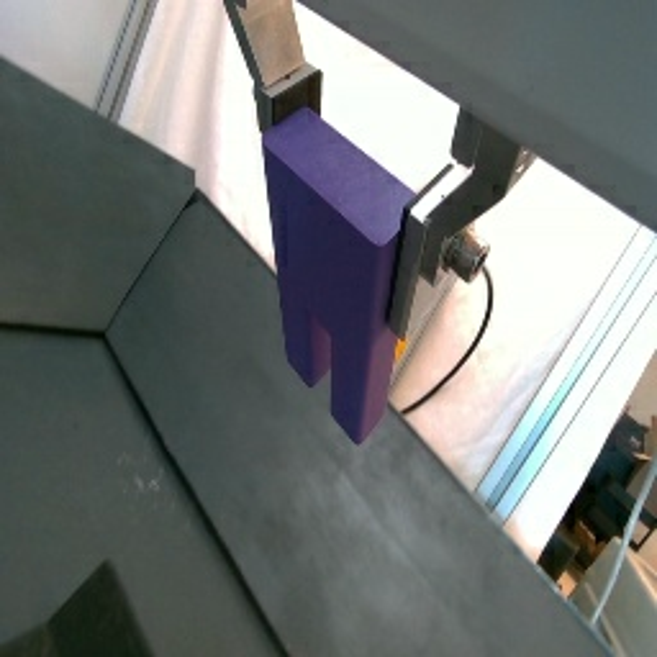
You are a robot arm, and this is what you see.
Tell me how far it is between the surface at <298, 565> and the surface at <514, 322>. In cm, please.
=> ~32.4 cm
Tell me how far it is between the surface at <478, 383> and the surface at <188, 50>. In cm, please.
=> ~72.8 cm
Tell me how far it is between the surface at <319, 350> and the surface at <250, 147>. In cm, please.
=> ~57.4 cm
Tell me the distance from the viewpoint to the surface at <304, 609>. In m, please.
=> ~0.346 m
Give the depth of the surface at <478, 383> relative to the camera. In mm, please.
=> ~492 mm
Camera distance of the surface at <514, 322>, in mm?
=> ~479 mm
